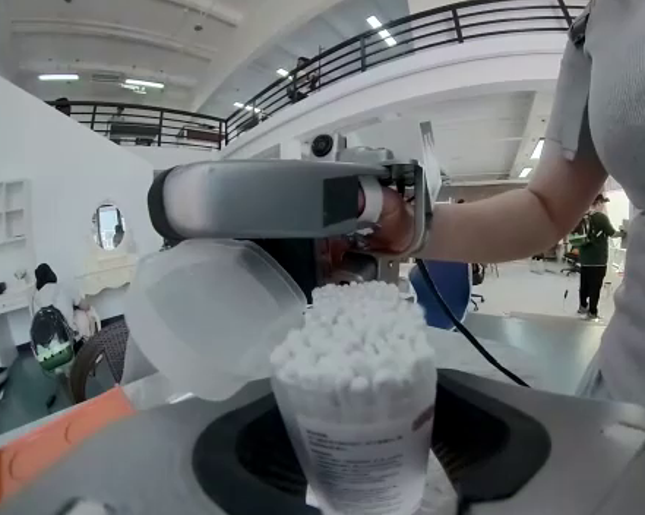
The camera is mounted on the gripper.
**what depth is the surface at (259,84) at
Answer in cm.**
602.8 cm

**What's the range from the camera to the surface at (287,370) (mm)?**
113 mm

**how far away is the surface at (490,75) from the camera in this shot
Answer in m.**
1.340 m

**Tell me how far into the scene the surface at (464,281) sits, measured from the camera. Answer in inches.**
41.5 in

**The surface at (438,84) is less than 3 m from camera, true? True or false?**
True

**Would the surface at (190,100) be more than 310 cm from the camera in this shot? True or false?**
True

